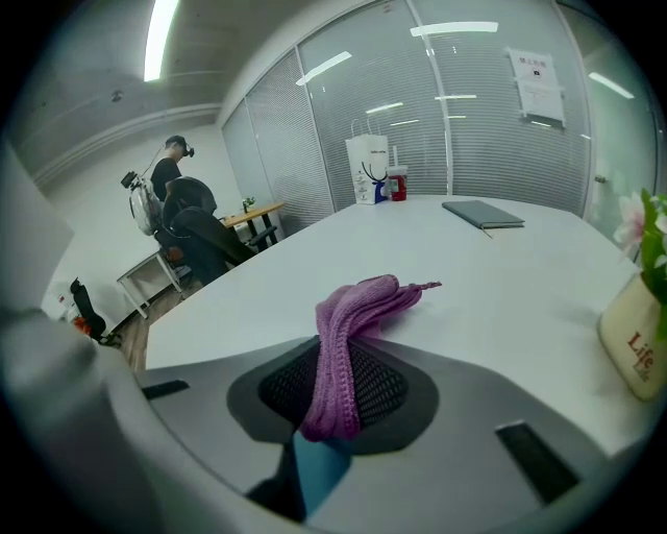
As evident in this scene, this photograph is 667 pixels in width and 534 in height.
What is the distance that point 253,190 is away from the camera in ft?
7.69

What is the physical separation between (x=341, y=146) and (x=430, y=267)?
1486 millimetres

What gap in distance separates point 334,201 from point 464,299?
5.343 ft

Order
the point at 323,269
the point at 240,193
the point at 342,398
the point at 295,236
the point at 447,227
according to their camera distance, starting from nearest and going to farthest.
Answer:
1. the point at 342,398
2. the point at 323,269
3. the point at 447,227
4. the point at 295,236
5. the point at 240,193

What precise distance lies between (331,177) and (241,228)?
1737mm

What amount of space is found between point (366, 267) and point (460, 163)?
3.873 ft

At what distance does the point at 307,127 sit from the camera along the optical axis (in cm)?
129.1

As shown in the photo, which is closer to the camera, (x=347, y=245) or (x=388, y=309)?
(x=388, y=309)

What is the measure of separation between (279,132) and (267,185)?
784 millimetres

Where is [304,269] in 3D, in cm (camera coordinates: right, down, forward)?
(-5.6, 1.1, 27.8)

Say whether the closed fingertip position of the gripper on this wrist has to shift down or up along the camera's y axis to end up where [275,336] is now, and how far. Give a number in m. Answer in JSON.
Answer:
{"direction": "down", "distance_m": 0.029}

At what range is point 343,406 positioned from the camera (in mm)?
79

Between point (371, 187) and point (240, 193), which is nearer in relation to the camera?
point (371, 187)

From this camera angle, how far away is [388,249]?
278 millimetres

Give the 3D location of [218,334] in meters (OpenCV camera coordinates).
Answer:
(-0.160, 0.097, 0.175)

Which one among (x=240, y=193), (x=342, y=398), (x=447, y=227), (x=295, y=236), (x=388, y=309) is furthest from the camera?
(x=240, y=193)

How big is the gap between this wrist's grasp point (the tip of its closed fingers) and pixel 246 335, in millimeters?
125

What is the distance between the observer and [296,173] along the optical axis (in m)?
1.68

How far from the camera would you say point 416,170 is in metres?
1.01

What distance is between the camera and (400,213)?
46.0 cm

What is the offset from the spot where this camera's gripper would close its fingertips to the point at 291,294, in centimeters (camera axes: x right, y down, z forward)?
(-5.8, -0.7, 11.6)

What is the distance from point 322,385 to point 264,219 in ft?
6.14

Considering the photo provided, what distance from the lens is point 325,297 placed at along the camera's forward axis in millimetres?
202

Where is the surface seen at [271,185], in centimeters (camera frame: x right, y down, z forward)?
(-92.0, -111.4, 202.4)

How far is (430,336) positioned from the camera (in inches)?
4.93

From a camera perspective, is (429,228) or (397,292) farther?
(429,228)

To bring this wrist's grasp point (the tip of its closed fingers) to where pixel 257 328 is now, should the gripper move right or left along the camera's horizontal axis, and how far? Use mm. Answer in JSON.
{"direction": "left", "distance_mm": 90}
